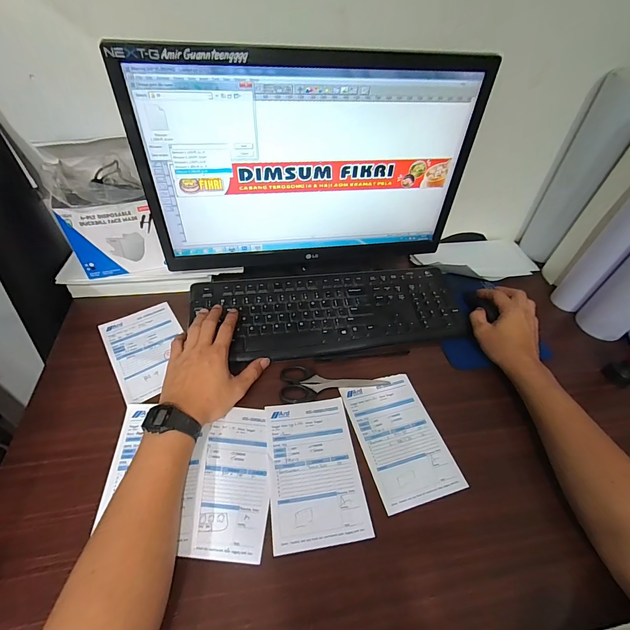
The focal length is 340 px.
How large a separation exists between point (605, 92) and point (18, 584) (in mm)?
947

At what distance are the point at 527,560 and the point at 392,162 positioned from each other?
49.2cm

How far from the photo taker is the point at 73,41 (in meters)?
0.393

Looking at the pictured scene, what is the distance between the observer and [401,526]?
0.364 meters

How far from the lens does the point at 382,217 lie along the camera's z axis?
0.516 m

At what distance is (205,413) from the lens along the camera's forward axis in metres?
0.407

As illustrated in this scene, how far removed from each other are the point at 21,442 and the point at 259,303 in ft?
1.110

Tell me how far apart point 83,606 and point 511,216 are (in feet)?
2.909

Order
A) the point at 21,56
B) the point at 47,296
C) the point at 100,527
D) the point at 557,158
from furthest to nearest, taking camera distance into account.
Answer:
the point at 557,158 > the point at 47,296 > the point at 21,56 > the point at 100,527

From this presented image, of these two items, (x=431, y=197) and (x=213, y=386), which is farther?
(x=431, y=197)

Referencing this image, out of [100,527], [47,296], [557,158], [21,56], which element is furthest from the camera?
[557,158]

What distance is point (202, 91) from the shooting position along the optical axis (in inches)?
14.37

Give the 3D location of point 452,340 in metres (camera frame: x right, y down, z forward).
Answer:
(0.216, 0.040, 0.527)

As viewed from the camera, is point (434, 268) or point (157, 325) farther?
point (434, 268)

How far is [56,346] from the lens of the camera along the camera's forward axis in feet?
1.631

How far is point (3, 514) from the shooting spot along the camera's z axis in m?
0.339

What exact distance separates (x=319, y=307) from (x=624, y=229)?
0.468m

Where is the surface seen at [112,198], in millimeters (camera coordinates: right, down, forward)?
(-263, -152, 437)

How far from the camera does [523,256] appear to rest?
2.407 ft

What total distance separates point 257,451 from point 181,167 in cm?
36.1

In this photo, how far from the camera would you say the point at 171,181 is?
0.424 m

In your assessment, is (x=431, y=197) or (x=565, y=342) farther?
(x=565, y=342)

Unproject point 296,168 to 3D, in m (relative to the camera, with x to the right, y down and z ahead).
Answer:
(-0.024, -0.193, 0.442)
